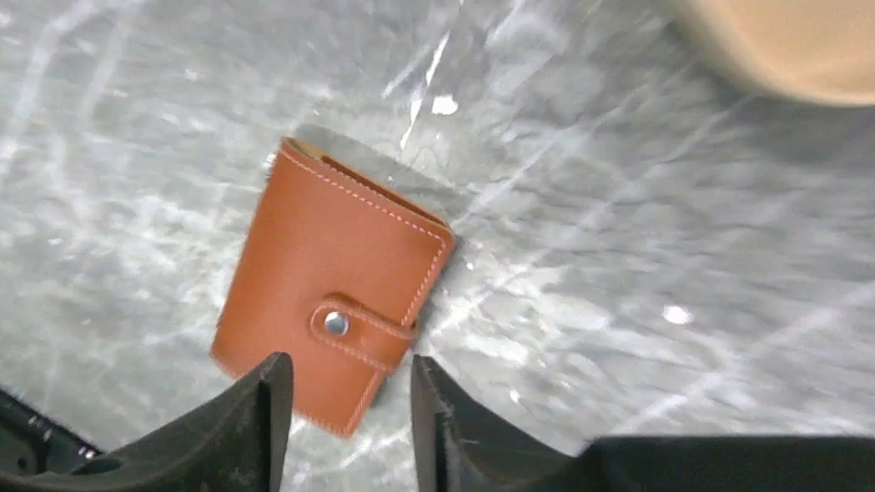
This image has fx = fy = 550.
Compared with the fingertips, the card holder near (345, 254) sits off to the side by 0.5 cm left.
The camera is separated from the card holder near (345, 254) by 20.9 cm.
